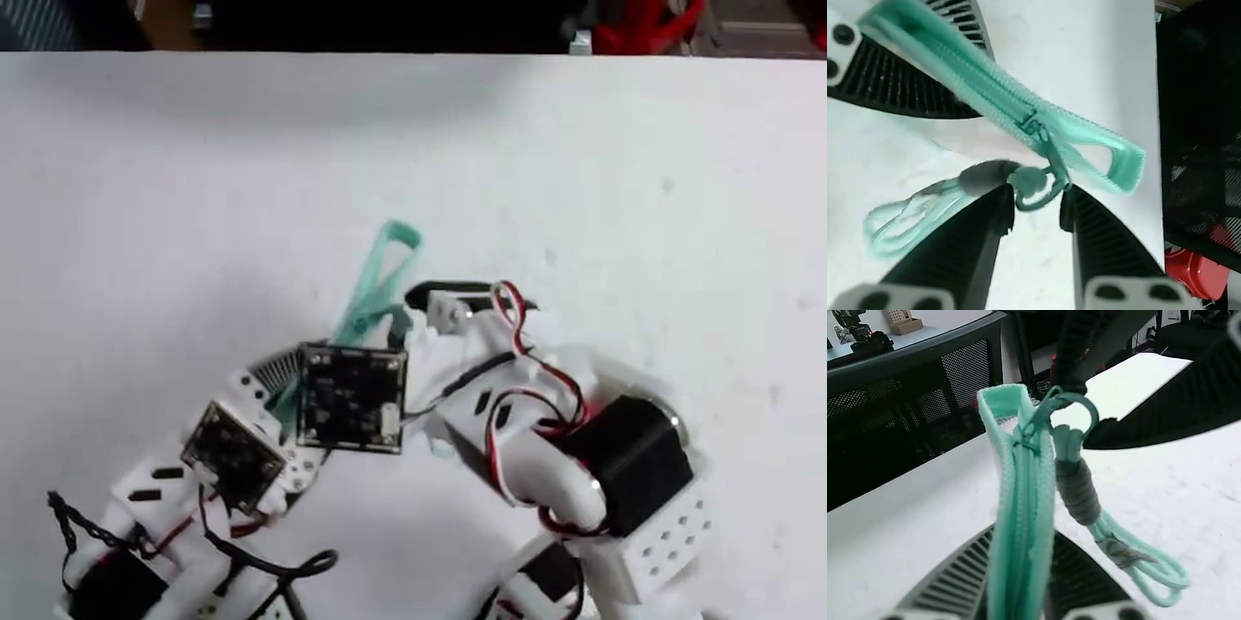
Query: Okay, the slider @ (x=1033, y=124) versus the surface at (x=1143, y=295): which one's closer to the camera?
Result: surface at (x=1143, y=295)
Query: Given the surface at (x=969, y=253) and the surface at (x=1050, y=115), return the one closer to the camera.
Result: surface at (x=969, y=253)
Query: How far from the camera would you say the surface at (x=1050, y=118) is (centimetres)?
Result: 14
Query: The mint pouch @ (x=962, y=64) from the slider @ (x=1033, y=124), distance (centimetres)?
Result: 4
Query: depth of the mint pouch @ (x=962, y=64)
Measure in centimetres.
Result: 15
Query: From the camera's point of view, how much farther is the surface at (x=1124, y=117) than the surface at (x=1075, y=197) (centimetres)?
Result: 38
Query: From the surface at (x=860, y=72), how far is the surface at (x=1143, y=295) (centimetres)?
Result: 13
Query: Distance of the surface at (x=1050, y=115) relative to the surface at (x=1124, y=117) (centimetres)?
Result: 39
